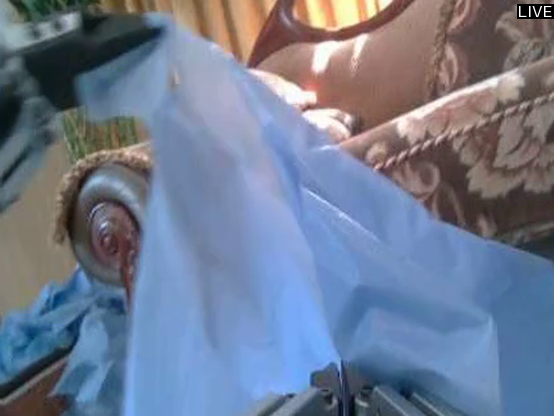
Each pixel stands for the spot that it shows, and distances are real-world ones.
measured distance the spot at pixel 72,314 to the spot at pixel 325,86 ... 1.11 m
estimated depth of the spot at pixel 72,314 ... 1.55 m
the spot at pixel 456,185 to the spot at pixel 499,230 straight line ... 0.09 m
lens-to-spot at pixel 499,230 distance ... 0.72 m
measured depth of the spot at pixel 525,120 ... 0.71 m
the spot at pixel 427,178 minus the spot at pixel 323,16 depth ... -1.59 m
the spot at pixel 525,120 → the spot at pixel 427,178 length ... 0.18 m
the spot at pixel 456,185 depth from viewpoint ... 0.75 m
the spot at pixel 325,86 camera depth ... 1.66 m
